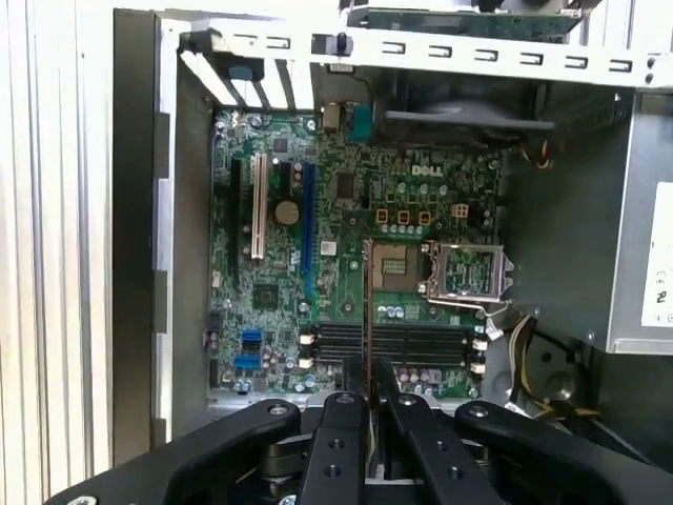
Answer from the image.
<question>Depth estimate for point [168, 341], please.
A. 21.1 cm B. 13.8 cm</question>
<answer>A</answer>
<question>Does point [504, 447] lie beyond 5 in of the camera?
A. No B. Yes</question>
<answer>A</answer>
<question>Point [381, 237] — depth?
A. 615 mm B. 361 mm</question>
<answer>B</answer>
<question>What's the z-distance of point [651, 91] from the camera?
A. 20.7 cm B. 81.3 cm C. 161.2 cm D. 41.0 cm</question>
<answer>A</answer>
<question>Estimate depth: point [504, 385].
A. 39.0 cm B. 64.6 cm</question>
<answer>A</answer>
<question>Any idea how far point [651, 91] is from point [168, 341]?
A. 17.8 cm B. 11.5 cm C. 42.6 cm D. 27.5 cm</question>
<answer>D</answer>
